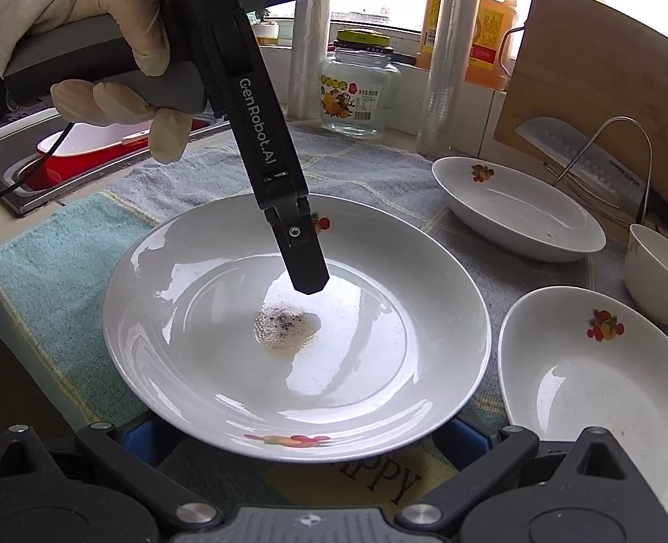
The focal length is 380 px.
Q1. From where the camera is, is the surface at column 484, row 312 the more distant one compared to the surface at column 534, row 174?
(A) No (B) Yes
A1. A

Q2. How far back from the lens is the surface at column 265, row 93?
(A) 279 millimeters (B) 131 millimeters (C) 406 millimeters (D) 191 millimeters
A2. B

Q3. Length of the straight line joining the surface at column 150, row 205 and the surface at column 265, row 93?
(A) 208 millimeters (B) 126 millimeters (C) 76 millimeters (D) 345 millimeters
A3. A

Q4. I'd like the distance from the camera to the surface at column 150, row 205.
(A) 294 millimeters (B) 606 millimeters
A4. A

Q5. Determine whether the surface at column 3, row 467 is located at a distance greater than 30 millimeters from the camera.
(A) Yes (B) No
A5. A

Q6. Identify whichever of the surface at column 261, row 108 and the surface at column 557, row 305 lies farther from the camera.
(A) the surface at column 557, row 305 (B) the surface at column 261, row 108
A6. A

